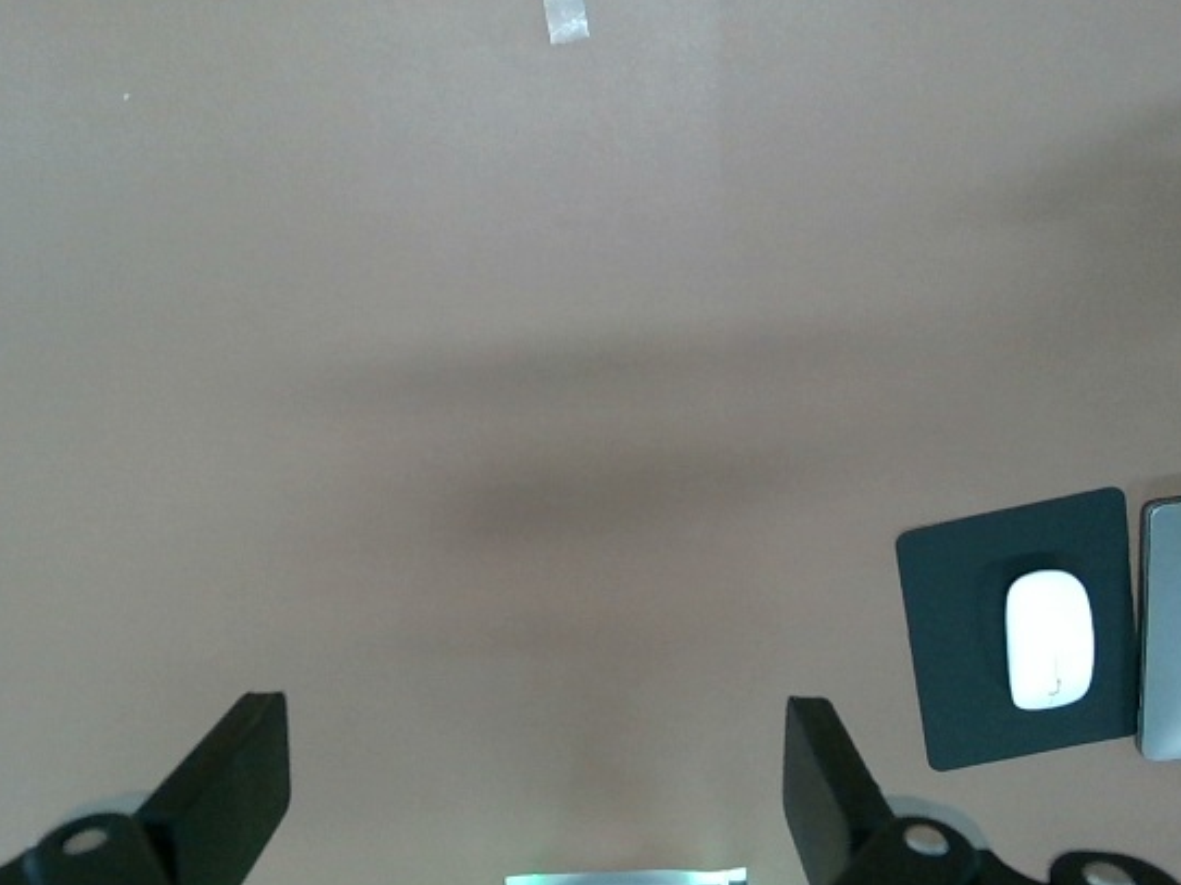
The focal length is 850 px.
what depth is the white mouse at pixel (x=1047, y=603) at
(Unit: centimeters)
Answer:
59.0 cm
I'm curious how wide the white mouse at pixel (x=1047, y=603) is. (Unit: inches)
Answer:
2.3 in
